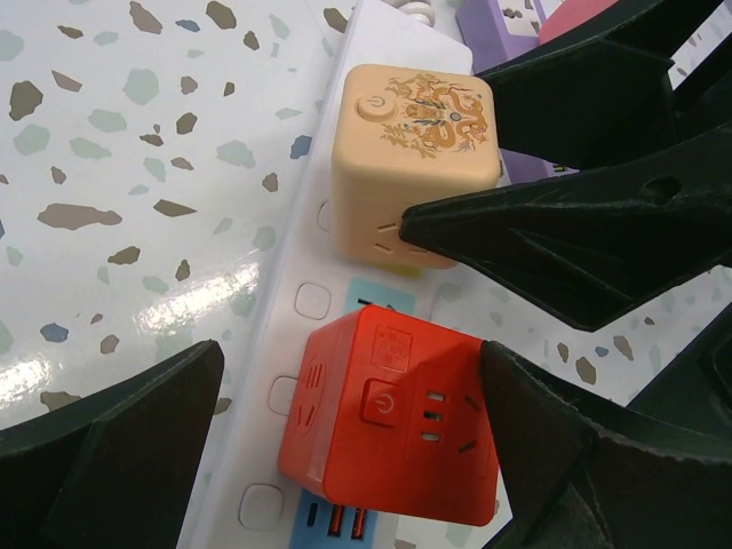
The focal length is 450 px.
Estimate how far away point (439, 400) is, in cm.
14.1
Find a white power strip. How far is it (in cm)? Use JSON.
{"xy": [249, 503], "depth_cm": 17.0}
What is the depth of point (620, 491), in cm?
6.4
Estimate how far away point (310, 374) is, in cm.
17.0
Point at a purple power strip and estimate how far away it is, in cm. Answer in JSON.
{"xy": [494, 46], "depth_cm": 29.3}
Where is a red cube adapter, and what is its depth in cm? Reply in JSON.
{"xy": [387, 434], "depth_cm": 13.3}
